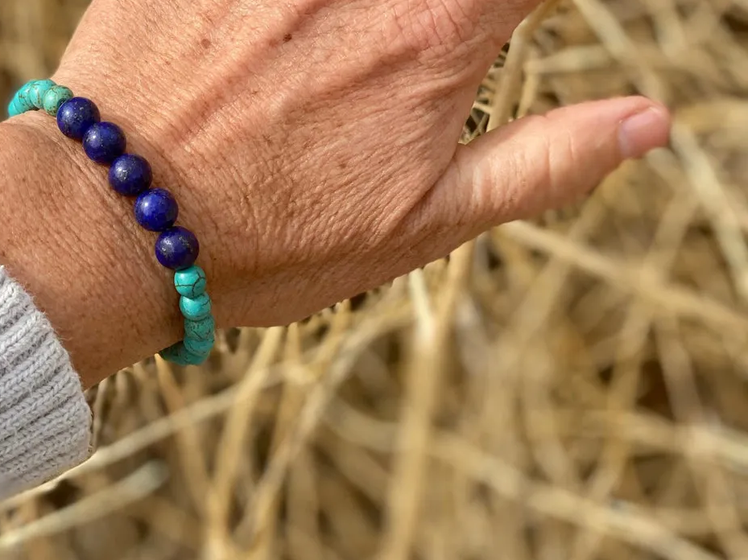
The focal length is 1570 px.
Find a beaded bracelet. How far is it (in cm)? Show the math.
Location: (146, 206)
Edge pixels: (51, 80), (213, 344)
Span in pixels = √((213 − 51)² + (344 − 80)²) = 310 px
True span ≈ 6.5 cm
Depth = focal length × true span ÷ span in pixels = 1570 × 6.5 ÷ 310 = 32.9 cm
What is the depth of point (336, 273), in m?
0.35
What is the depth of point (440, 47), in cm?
34.4
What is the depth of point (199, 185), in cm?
33.8
